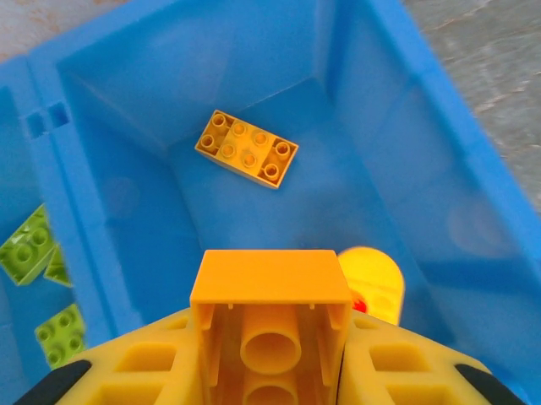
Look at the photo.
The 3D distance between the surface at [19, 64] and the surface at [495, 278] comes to 22 cm.
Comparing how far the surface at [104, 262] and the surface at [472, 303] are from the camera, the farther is the surface at [472, 303].
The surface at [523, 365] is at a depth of 14 cm.
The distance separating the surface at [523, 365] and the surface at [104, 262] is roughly 18 cm.
